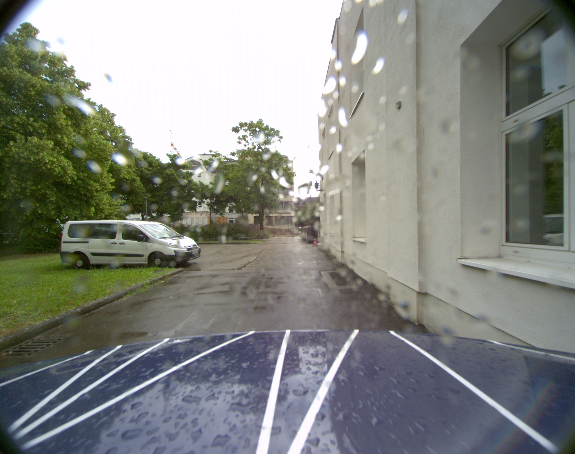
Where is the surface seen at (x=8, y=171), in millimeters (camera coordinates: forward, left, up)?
(10272, 14253, 2933)

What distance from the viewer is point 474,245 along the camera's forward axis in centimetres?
210

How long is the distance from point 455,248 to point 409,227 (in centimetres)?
74

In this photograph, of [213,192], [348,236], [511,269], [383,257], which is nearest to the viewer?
[511,269]

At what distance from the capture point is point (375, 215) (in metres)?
4.35

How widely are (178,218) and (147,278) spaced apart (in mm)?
17870

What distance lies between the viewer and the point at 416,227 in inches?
107

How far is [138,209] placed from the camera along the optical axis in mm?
23054

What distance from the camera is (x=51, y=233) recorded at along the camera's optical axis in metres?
11.6

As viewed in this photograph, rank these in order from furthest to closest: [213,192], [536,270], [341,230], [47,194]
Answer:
[213,192], [47,194], [341,230], [536,270]

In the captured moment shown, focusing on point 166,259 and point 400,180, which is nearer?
point 400,180

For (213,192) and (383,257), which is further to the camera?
(213,192)

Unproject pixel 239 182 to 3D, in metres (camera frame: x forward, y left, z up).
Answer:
(26.95, 6.54, 6.16)

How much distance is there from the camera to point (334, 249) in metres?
8.80

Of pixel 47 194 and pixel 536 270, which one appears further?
pixel 47 194

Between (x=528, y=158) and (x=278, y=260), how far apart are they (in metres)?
8.36

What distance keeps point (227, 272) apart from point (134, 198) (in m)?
18.8

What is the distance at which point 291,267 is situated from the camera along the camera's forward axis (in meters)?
7.70

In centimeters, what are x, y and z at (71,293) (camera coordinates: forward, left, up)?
(471, 506, -150)

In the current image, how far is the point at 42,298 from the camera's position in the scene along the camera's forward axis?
4412 mm

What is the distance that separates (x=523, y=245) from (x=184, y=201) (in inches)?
1004

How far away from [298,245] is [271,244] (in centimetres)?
263

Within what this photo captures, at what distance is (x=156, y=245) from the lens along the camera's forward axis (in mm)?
7318
